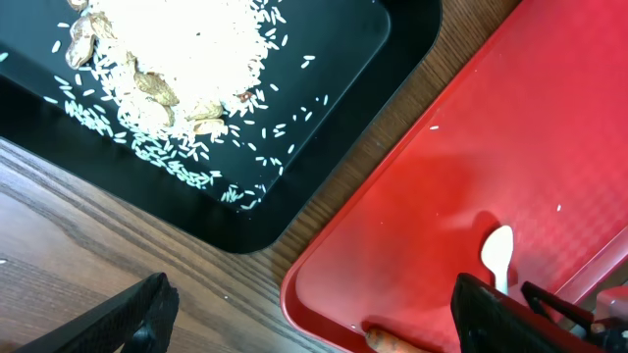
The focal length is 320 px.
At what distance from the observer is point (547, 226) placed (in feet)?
0.989

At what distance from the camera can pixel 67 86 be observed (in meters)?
0.173

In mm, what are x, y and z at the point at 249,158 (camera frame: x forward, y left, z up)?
(211, 43, 13)

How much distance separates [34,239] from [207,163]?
12.0 centimetres

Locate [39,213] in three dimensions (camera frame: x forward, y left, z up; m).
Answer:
(0.196, 0.171, -0.022)

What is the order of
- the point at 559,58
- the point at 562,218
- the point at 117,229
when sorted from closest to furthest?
the point at 117,229 < the point at 559,58 < the point at 562,218

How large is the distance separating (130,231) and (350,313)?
7.49 inches

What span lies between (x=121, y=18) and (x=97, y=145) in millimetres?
71

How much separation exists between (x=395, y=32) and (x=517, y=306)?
17.5 cm

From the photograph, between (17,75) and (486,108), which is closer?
(17,75)

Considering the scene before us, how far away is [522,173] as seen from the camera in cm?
27.0

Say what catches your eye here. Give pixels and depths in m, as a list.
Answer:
- pale crumbs (168, 59): 0.170 m
- spoon (497, 256): 0.297 m

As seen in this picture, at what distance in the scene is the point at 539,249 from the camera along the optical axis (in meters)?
0.311

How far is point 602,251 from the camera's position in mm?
332

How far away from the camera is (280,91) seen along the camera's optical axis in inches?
7.86

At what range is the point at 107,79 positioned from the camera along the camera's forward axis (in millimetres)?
176

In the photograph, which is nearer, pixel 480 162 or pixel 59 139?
pixel 59 139

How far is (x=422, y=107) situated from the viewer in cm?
23.0
